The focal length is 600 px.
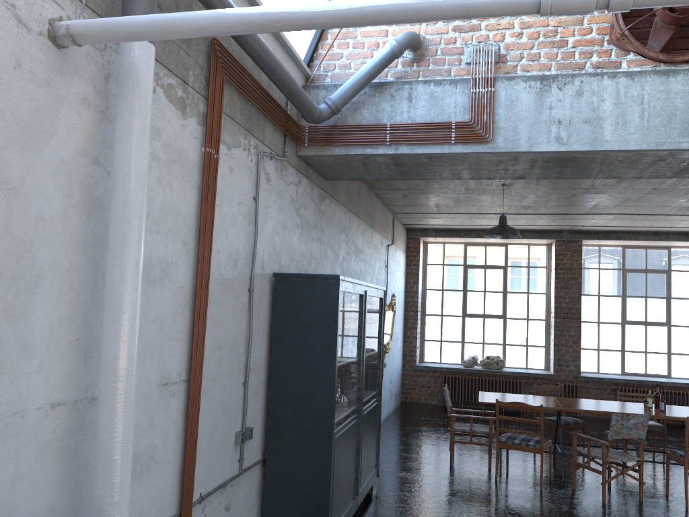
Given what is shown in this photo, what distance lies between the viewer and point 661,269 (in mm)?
13105

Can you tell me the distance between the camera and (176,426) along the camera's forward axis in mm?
3486

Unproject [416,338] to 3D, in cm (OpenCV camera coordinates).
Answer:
(161, 179, 1341)

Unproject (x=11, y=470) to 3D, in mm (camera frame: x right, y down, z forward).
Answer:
(-1263, 804, 2260)

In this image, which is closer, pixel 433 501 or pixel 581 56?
pixel 581 56

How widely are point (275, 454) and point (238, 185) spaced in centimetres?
216

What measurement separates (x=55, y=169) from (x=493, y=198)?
318 inches

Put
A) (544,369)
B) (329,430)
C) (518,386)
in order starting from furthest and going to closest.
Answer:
(544,369)
(518,386)
(329,430)

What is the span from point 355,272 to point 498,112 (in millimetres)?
3618

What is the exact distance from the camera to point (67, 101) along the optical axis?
252cm

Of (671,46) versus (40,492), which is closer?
(40,492)

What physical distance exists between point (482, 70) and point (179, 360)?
144 inches

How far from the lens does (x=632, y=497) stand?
6.90m

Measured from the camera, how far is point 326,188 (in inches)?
262

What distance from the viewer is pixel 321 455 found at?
15.4 feet

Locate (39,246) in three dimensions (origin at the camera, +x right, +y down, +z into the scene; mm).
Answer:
(-1215, -50, 2377)

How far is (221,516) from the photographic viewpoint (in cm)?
412

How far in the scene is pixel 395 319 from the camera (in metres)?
12.2

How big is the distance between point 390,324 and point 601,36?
677cm

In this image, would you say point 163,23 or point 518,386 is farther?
point 518,386

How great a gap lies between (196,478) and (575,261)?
10.9 meters

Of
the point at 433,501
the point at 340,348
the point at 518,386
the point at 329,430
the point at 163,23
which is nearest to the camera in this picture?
the point at 163,23

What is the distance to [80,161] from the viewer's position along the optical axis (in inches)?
103
